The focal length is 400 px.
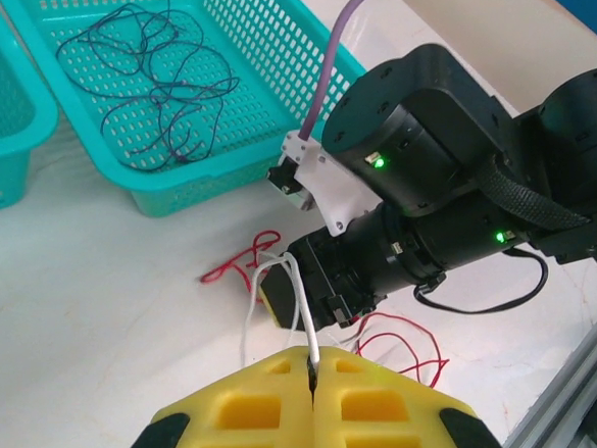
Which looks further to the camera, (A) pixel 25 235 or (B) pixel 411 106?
(A) pixel 25 235

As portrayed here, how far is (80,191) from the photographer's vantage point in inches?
13.80

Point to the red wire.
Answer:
(237, 267)

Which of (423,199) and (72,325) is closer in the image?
(423,199)

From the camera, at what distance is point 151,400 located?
28.6 centimetres

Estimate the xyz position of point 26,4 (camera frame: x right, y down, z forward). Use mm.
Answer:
(-276, -223, 408)

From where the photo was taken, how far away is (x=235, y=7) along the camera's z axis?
47.4 cm

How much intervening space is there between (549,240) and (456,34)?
0.697 metres

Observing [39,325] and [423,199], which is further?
[39,325]

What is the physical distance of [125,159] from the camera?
0.374 meters

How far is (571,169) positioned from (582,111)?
29 mm

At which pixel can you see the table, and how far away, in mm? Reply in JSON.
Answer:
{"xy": [104, 281], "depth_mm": 318}

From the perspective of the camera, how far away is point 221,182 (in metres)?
0.341

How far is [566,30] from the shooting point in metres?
0.601

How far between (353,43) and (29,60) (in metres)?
0.448

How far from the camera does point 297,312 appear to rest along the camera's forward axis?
0.903 feet

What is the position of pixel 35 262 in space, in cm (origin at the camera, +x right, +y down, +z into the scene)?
(-20.2, 3.0, 31.1)

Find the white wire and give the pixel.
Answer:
[307, 318]

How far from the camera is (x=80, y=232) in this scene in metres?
0.333

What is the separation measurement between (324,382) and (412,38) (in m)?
0.701
